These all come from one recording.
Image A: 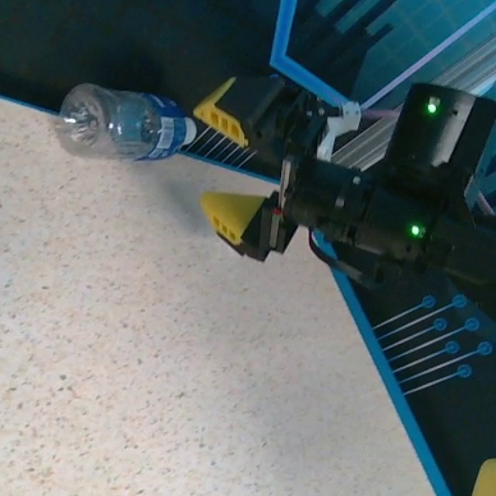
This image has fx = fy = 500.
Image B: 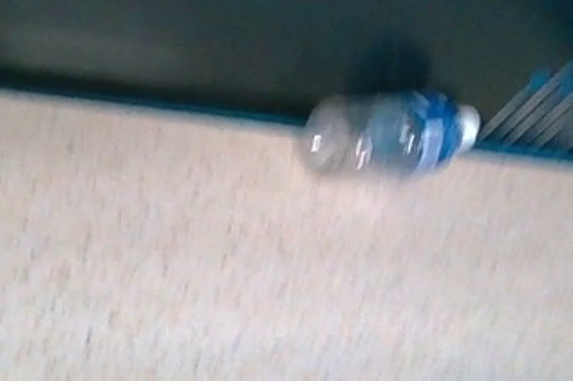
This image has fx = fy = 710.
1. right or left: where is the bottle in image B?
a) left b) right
b
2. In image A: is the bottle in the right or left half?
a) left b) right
a
